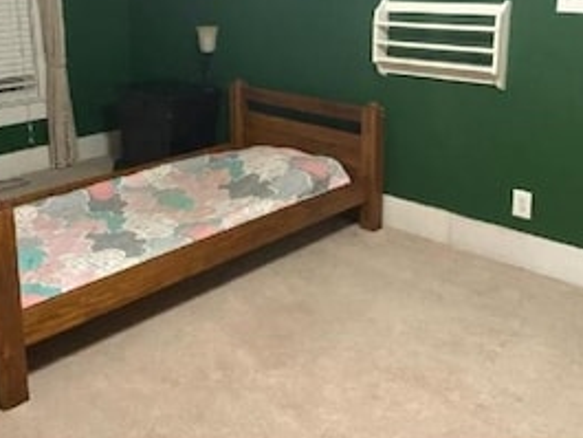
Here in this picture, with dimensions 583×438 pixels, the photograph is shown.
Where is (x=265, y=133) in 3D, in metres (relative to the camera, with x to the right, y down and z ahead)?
(-0.15, -0.48, 3.72)

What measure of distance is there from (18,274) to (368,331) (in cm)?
124

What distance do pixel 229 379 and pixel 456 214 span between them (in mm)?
1447

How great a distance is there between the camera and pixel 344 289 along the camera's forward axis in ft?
9.60

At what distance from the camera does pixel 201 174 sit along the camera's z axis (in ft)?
10.8

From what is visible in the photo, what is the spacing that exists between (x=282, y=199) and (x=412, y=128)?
75 cm

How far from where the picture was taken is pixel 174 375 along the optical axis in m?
2.36

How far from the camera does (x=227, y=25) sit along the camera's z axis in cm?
398

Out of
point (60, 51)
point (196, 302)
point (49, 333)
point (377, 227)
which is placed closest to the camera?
point (49, 333)

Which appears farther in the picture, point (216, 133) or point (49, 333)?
point (216, 133)

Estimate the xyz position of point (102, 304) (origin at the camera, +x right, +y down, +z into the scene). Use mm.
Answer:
(-638, 274, 2357)

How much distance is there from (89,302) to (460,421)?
1.20m

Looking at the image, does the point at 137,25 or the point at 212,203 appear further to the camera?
the point at 137,25

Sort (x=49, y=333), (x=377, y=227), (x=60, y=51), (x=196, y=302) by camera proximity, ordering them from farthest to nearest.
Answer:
1. (x=60, y=51)
2. (x=377, y=227)
3. (x=196, y=302)
4. (x=49, y=333)

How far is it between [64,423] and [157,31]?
299 centimetres

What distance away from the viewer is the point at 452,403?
2.26 metres

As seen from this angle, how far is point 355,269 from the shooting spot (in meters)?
3.10

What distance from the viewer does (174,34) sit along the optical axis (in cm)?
435

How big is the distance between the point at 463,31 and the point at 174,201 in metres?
1.45

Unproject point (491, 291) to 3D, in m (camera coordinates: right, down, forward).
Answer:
(0.80, 0.27, 2.94)

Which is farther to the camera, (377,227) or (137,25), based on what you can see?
(137,25)

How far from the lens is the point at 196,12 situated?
13.6 ft

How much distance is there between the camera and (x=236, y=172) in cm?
328
